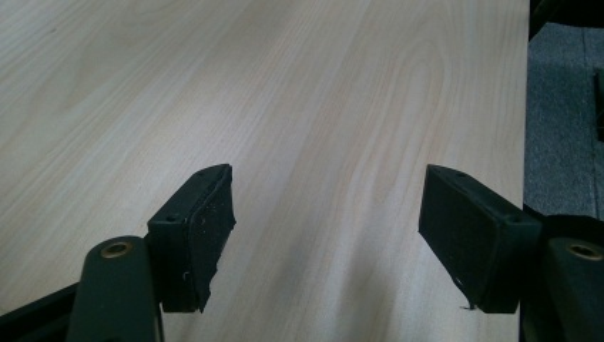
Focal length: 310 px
(1) Ranking the spot at (289, 16) and the spot at (124, 265) by distance from the camera, which comes out farther? Format: JSON
Solution: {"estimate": "spot at (289, 16)"}
(2) Guess how far the spot at (34, 113) is from the lens. Use centimetres. Format: JSON
Solution: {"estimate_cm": 17.1}
(3) Distance from camera: which is greater, the spot at (450, 56) or the spot at (348, 245)? Format: JSON
Solution: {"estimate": "spot at (450, 56)"}
(4) how much further back is the spot at (557, 47) compared to the spot at (91, 44)
Use centimetres. Format: JSON
Solution: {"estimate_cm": 96.1}
(5) In three-dimensional space, how far apart are the spot at (289, 16) and the spot at (91, 44) (centimetres)? Format: JSON
Solution: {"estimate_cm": 13.3}
